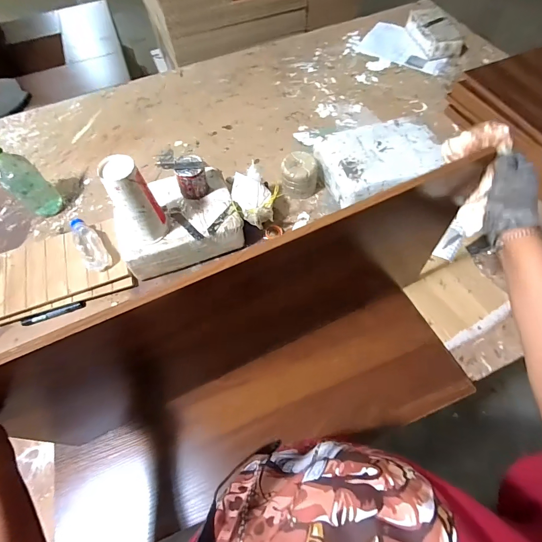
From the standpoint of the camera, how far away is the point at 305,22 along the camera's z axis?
184.6cm

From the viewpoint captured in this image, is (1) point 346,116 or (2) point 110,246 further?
(1) point 346,116

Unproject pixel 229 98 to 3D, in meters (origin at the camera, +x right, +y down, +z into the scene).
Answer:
(-0.137, -0.568, 1.051)

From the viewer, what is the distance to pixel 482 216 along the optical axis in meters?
0.435

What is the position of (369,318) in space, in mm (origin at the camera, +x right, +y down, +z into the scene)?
(190, 92, 625)

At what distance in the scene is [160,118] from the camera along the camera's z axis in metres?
1.009

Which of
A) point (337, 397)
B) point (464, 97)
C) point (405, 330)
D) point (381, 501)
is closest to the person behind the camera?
point (381, 501)

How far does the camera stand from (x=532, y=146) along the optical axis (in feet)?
2.611

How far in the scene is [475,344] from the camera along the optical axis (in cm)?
61.8

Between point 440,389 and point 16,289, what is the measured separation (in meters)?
0.908

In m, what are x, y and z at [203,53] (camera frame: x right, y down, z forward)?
(-0.369, -1.176, 1.724)

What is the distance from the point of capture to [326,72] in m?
1.116

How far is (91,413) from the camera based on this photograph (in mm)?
638

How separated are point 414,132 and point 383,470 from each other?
80.8 centimetres

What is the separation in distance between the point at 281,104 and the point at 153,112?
41.1cm

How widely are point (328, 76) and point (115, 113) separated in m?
0.724

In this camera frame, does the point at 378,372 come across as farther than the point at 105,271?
No

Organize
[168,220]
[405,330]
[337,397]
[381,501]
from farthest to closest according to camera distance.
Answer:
[168,220] > [405,330] > [337,397] > [381,501]

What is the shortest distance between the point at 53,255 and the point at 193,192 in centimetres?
37.6

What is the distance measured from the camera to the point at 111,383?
670 millimetres

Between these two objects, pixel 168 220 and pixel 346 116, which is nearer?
pixel 168 220

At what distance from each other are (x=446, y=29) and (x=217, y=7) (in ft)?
3.567

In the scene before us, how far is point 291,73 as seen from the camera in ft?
3.624
